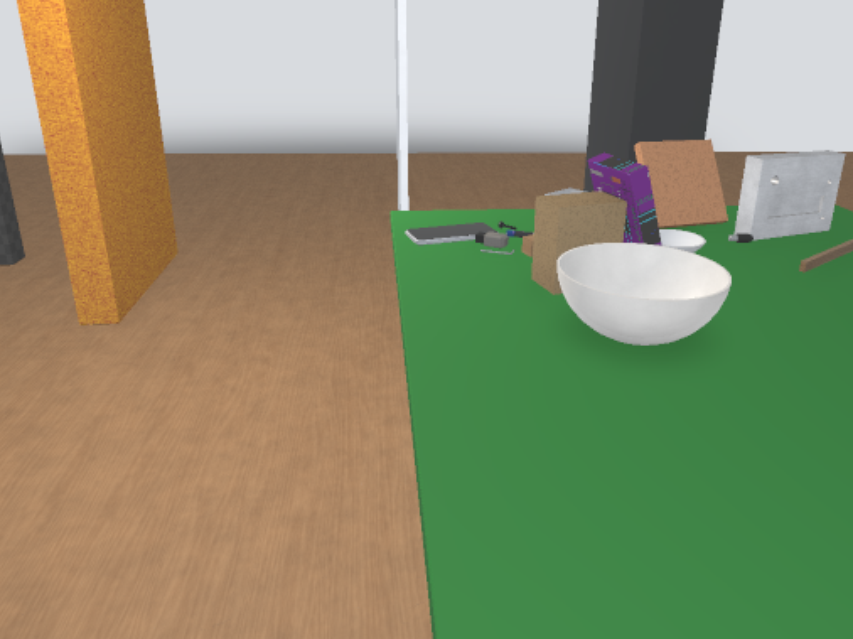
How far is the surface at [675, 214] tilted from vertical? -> 29°
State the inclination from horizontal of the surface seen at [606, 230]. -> 90°
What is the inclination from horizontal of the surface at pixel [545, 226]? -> 90°
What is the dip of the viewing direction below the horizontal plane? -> 24°
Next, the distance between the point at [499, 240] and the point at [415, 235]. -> 6 in
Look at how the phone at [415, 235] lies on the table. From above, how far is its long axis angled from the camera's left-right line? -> 19°
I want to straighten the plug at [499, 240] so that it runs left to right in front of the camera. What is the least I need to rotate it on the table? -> 27°
